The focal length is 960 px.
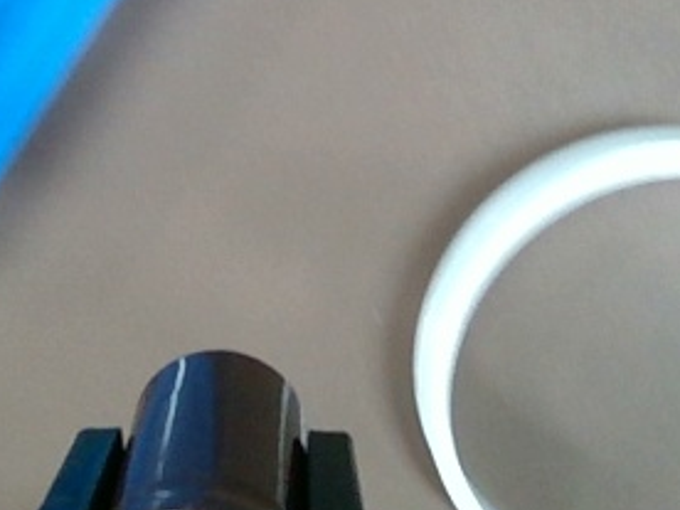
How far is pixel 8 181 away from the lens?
1.007 feet

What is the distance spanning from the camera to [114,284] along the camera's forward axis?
1.051 feet

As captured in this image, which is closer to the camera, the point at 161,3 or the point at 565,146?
the point at 161,3

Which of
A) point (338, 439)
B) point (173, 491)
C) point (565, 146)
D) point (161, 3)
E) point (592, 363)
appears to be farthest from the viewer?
point (592, 363)

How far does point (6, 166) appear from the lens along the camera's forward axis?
0.31m

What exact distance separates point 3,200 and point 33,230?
0.01m

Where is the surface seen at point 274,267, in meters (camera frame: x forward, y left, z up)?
(0.323, 0.022, -0.004)

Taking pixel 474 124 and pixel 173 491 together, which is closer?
pixel 173 491

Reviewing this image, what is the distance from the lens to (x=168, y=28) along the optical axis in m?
0.30

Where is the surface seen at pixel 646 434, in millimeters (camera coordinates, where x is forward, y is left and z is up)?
(351, -107, -62)

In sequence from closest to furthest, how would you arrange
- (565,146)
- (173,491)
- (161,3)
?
(173,491), (161,3), (565,146)

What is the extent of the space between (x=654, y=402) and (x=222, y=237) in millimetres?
162

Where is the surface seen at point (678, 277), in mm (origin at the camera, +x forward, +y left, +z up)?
(335, -115, -7)

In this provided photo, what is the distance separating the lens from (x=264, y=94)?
30.6 cm

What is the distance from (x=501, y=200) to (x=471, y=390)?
0.234 feet

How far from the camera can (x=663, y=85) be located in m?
0.32

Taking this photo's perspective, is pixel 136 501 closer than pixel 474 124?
Yes

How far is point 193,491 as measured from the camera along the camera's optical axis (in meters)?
0.13

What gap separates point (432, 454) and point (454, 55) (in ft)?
0.43

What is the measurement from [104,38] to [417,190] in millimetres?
114

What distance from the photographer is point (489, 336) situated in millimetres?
336

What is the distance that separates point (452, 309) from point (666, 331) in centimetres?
8.3

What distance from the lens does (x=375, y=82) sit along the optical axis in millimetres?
308
